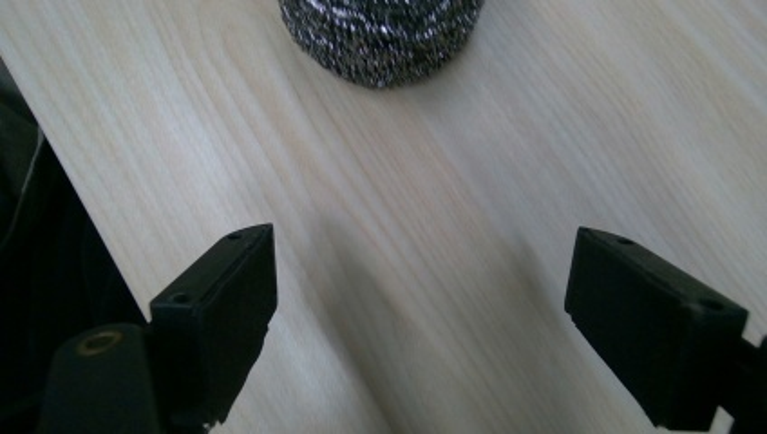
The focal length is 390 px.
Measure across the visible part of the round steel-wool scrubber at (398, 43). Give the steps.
Real span: about 4.7 cm
Opposite edges: (299, 43), (463, 43)
Span in the image = 463 - 299 = 164 px
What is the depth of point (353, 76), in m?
0.12
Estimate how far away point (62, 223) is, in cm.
21.9
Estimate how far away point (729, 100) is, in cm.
11.6
